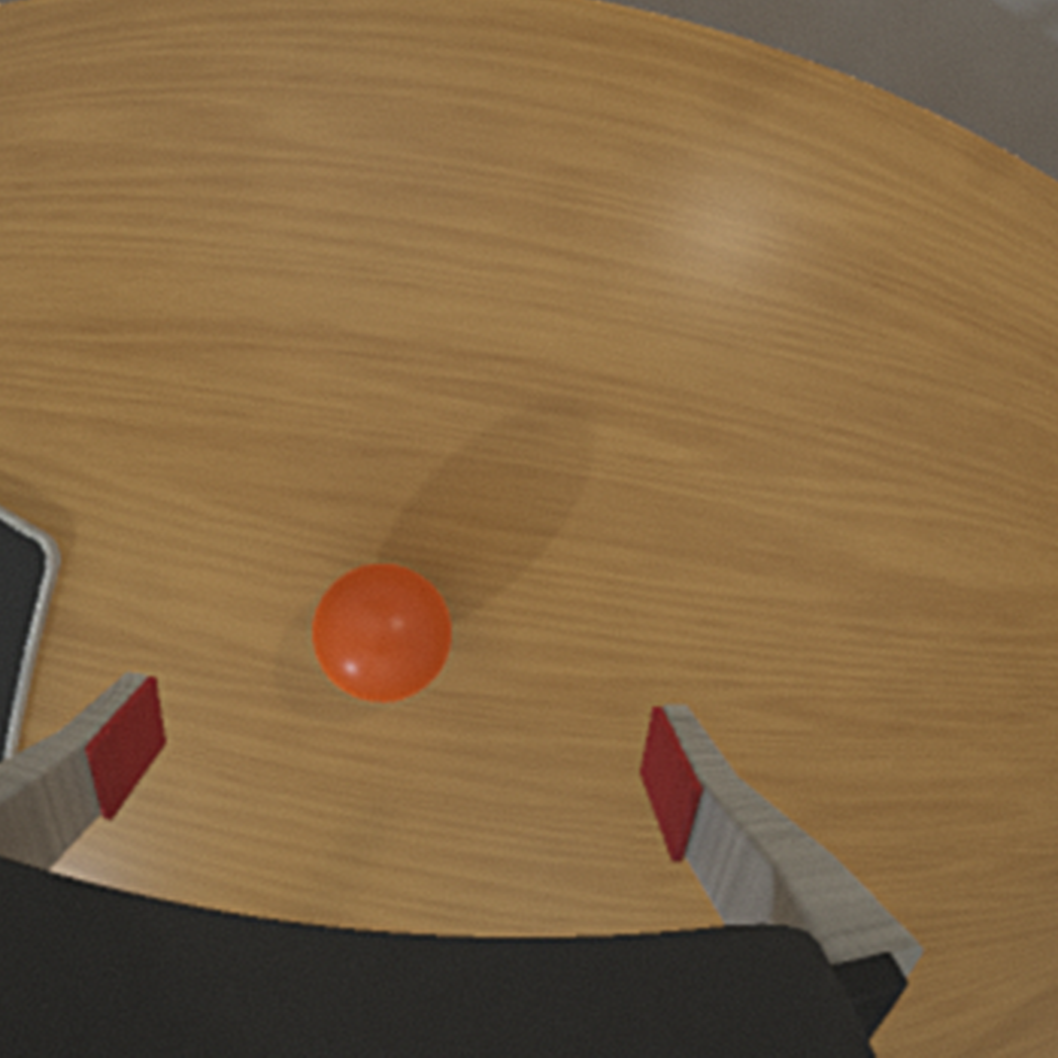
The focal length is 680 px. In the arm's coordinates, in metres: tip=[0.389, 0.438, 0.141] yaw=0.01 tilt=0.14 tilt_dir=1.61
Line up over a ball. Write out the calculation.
Ball: at (383, 632)
Spot straight below the gripper: (421, 634)
Offset right in the image ≈ -0.010 m
Offset up in the image ≈ 0.002 m
Image right, in the arm's axes = (cos(yaw), sin(yaw)) = (cos(0.01), sin(0.01)) = (1.000, 0.010)
Image up, in the arm's axes = (-sin(yaw), cos(yaw)) = (-0.010, 1.000)
Move = offset right × image right + offset up × image up = -0.010 × (1.000, 0.010) + 0.002 × (-0.010, 1.000) = (-0.010, 0.002) m
New position = tip + move = (0.389, 0.438) + (-0.010, 0.002) = (0.379, 0.440) m
Length of the move = √((-0.010)² + 0.002²) = 0.010 m
Lined up before the move (within 0.02 m)? 0.010 < 0.02, so yes
